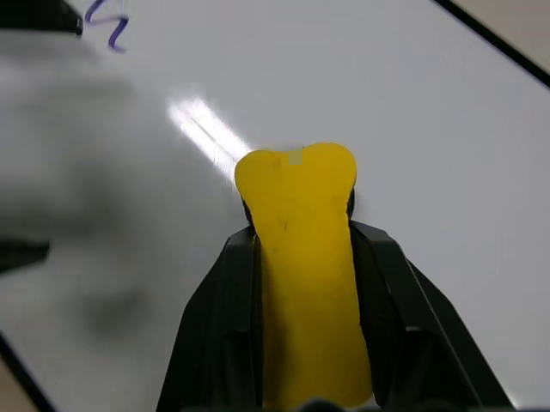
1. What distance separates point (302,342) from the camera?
approximately 8cm
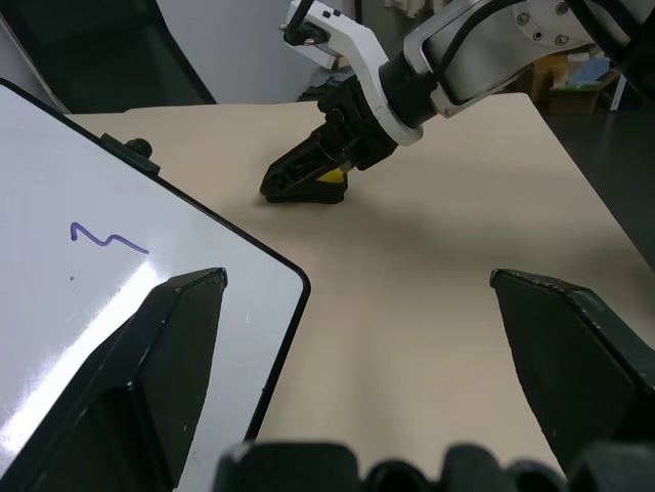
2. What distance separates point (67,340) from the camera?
approximately 15cm
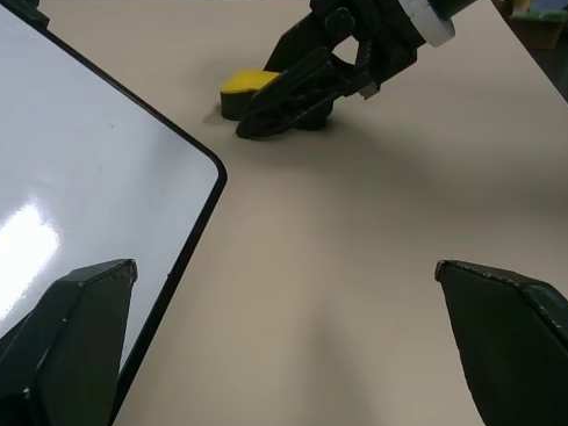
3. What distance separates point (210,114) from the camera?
approximately 32cm
